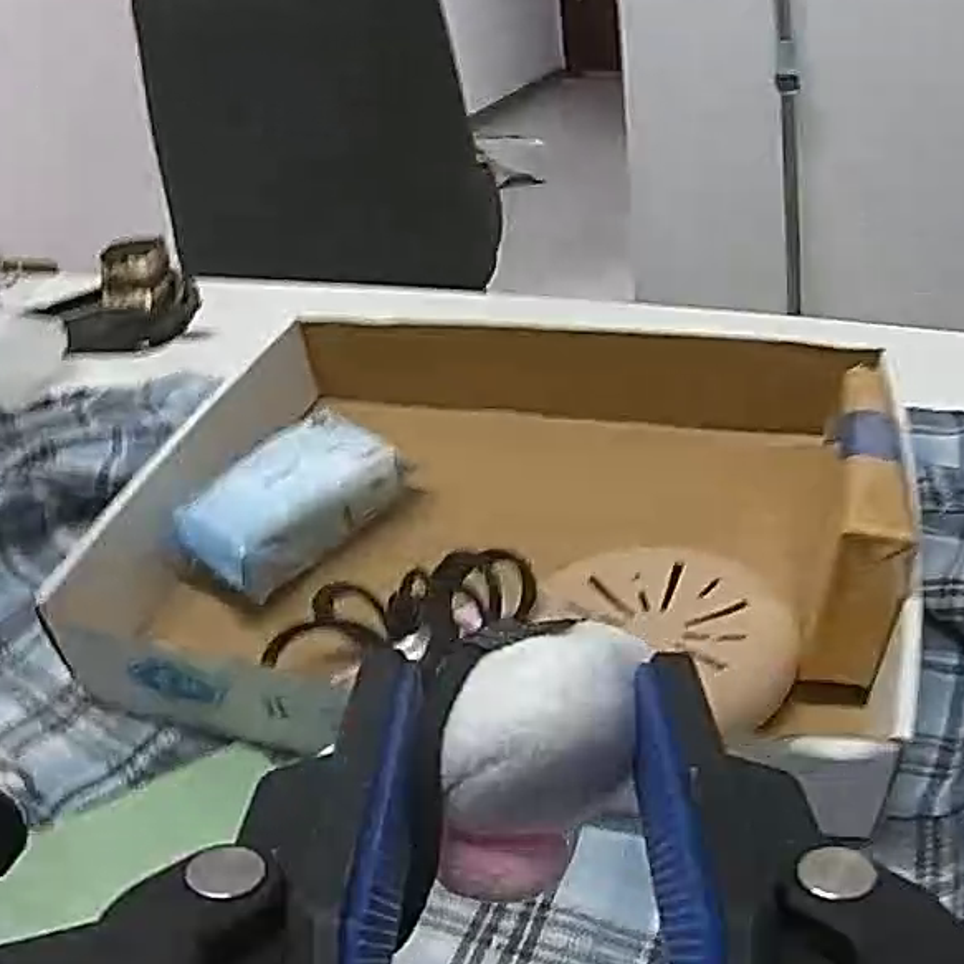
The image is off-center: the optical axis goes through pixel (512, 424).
Prompt: In the camera's frame, with x right, y up, z backward, what is the (x, y, z) position of the round tan disc in cm?
Response: [5.8, -5.5, -28.5]

Prompt: so where's the pale blue tissue pack relative to the camera? x, y, z please, in cm, axes x right, y up, z backward.
Response: [-6.6, -1.9, -34.0]

